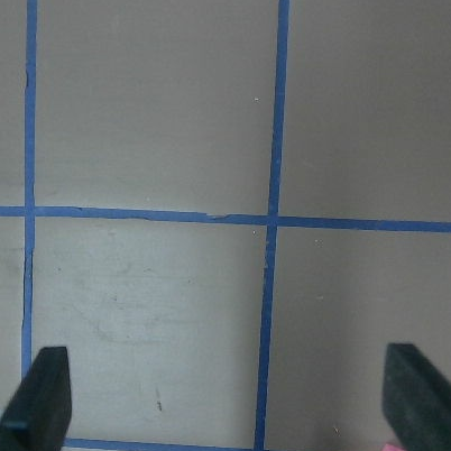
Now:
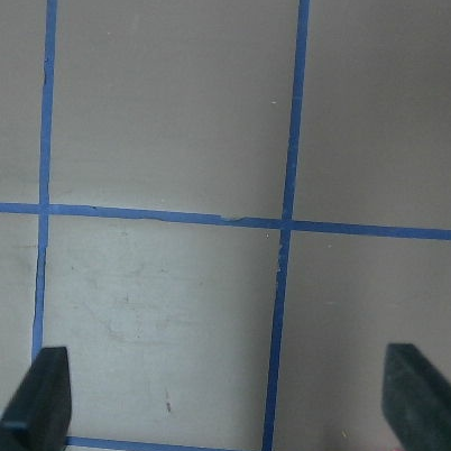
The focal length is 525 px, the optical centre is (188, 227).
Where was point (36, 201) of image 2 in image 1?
[21, 203]
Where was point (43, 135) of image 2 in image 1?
[26, 137]
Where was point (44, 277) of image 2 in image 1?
[32, 279]
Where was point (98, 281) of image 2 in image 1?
[85, 281]
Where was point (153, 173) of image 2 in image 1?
[137, 172]
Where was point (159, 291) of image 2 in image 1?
[147, 290]
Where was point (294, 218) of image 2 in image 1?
[280, 214]
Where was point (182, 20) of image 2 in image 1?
[162, 19]
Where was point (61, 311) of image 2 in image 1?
[49, 313]
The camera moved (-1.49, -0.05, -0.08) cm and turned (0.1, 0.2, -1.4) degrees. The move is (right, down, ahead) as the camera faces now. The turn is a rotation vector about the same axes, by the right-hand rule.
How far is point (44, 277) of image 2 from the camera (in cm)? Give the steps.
Match in image 1: (32, 279)
Lens distortion: small
Without the rotation = (32, 279) rotated by (-0.1, -0.2, 1.4) degrees = (29, 276)
Shift in x = 29 - 44 = -15 px
Pixels from centre = 29 - 188 = -159 px
Depth = (focal length · move right - pixels from centre · move ahead) / shift = (525 · (-1.49) - (-159) · (-0.08)) / (-15) = (-782.25 - 12.72) / (-15) = -794.97 / (-15) = 53.0 cm
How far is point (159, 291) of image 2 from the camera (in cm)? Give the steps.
Match in image 1: (147, 290)
Lens distortion: small
Without the rotation = (147, 290) rotated by (-0.1, -0.2, 1.4) degrees = (144, 290)
Shift in x = 144 - 159 = -15 px
Pixels from centre = 144 - 188 = -44 px
Depth = (focal length · move right - pixels from centre · move ahead) / shift = (525 · (-1.49) - (-44) · (-0.08)) / (-15) = (-782.25 - 3.52) / (-15) = -785.77 / (-15) = 52.4 cm
